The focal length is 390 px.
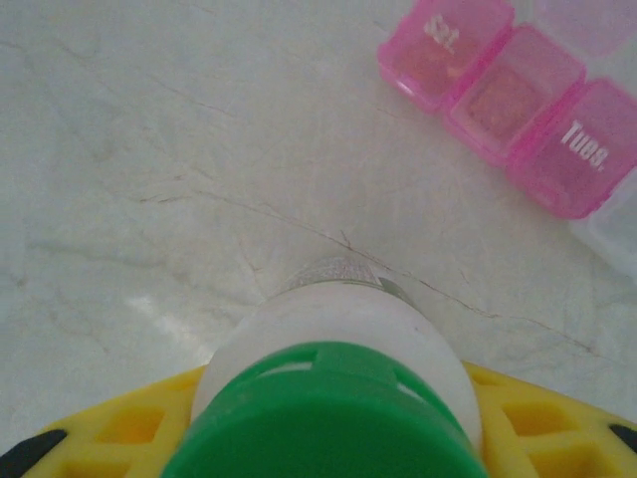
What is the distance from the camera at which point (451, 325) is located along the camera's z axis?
0.493 feet

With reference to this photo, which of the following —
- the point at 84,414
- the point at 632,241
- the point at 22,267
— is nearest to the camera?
the point at 84,414

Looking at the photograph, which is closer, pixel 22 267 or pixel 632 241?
pixel 632 241

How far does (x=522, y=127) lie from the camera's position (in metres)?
0.126

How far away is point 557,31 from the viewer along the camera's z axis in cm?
14.1

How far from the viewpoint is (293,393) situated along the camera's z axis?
0.045 meters

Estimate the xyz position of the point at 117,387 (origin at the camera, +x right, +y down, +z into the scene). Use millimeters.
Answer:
(-86, 64, 170)

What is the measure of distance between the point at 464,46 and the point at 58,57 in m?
0.165

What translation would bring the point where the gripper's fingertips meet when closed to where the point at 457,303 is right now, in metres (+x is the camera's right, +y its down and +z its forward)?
(0.054, -0.011, 0.057)

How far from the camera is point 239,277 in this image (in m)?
0.160

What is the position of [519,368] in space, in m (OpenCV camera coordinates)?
(0.078, 0.049, 0.148)

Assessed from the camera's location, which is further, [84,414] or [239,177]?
[239,177]

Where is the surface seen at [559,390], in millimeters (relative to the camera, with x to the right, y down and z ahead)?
(93, 57, 146)

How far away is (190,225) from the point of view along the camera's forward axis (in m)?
0.162

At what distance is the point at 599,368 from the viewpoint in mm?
144

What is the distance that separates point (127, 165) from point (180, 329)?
0.238ft

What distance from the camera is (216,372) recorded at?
62mm

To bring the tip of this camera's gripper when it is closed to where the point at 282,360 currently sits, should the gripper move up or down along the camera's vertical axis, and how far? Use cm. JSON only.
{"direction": "up", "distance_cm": 1.8}

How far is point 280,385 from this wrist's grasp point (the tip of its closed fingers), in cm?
5.0

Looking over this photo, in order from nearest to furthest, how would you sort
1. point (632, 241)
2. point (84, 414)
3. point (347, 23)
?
1. point (84, 414)
2. point (632, 241)
3. point (347, 23)

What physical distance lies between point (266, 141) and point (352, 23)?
0.056m

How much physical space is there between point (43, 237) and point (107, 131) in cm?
5.5

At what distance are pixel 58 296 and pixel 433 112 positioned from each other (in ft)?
0.569

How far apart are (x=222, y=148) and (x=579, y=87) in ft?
0.415

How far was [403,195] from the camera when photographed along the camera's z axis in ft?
0.494

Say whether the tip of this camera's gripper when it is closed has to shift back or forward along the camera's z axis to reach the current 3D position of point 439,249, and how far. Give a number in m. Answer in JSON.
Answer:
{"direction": "forward", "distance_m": 0.057}
